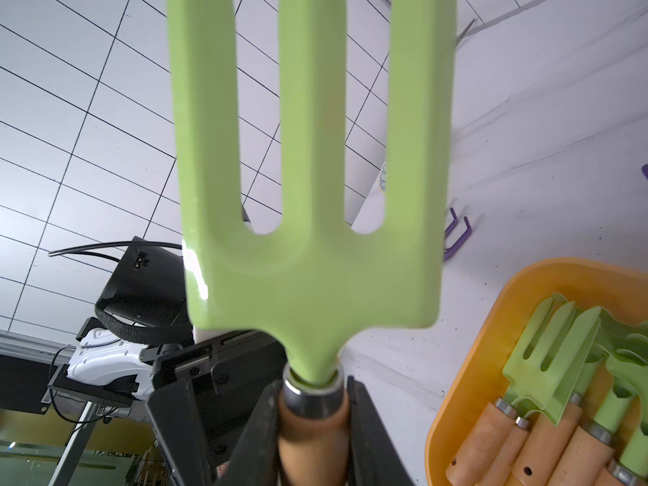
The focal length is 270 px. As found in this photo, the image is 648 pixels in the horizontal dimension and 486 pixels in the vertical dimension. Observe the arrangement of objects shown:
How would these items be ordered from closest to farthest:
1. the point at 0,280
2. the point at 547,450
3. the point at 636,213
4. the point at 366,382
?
the point at 547,450
the point at 636,213
the point at 366,382
the point at 0,280

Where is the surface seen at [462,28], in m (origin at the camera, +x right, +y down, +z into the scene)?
(0.312, -0.450, 0.622)

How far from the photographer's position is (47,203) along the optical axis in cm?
62.3

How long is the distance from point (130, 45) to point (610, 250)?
859 mm

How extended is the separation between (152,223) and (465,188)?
2.356ft

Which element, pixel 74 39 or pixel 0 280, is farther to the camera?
pixel 0 280

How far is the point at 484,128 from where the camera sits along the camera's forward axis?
1.565ft

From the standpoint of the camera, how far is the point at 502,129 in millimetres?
446

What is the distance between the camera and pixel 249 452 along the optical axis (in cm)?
6.2

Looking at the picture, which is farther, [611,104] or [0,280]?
[0,280]

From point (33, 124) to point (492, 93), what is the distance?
3.064 feet

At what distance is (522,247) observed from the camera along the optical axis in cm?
34.8

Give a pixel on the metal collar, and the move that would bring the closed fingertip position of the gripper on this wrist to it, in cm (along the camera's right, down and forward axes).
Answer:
(312, 391), offset (-0.1, -1.3, -2.2)

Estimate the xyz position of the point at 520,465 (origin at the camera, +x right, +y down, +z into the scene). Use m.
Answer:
(0.176, 0.186, 0.249)

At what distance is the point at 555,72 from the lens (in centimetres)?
40.8

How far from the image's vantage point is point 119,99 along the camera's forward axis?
59.6cm

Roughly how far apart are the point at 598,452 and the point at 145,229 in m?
0.846

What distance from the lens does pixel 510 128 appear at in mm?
434
